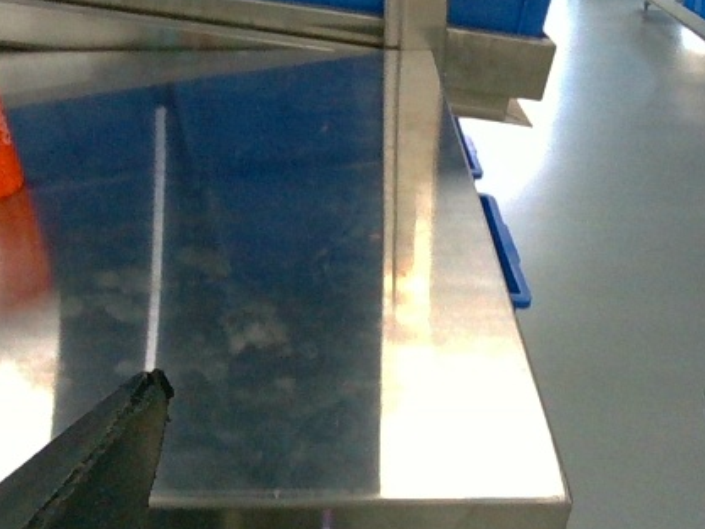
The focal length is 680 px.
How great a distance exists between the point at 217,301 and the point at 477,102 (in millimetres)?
554

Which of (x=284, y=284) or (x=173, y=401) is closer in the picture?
(x=173, y=401)

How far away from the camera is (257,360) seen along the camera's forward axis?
0.29 m

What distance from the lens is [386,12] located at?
0.69m

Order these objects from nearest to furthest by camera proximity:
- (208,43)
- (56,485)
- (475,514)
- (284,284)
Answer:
(56,485) < (475,514) < (284,284) < (208,43)

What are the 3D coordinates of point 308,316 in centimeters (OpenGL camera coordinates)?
(-2.1, -2.5, -32.1)

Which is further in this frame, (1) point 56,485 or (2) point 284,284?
(2) point 284,284

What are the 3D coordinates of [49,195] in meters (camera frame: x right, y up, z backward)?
(-0.190, 0.044, -0.430)

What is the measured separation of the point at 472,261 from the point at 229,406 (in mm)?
155

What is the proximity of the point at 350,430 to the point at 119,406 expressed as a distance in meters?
0.17

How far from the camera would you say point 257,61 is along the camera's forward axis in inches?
26.73

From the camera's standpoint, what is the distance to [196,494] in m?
0.24

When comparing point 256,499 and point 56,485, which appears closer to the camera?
point 56,485

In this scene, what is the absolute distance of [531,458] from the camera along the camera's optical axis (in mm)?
245

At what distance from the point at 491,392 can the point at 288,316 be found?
4.02 inches

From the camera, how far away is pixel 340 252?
1.215 ft

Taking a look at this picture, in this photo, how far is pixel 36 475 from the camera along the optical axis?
81mm

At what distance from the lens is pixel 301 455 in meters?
0.25

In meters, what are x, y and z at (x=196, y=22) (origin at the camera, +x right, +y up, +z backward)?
(-0.171, 0.266, -0.738)

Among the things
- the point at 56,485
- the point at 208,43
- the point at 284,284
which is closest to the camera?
the point at 56,485

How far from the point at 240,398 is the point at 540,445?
0.12 m

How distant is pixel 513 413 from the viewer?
0.866ft

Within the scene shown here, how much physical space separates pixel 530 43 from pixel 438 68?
12.1 centimetres
